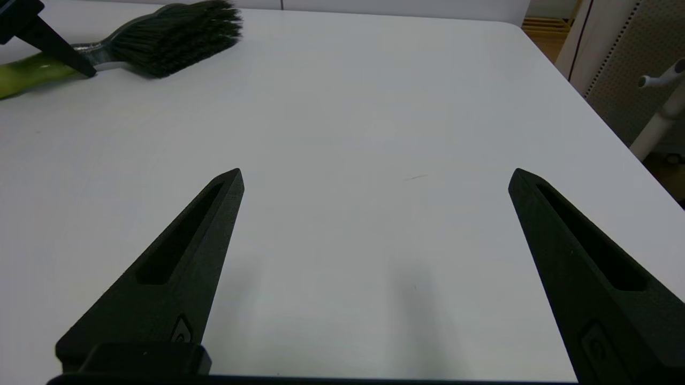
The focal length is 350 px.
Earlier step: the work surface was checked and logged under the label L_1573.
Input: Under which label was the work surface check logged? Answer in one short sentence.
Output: The check was logged under the label L_1573.
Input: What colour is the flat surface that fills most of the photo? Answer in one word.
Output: White
Input: Can you tell if the point at x=348, y=56 is more than 30 cm away from the camera?
Output: Yes.
Input: Estimate the true distance between the point at x=348, y=56 and the point at x=134, y=357. (in cm)
Output: 44.0 cm.
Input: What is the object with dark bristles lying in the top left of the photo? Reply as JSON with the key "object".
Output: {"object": "brush"}
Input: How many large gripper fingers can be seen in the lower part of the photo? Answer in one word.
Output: Two
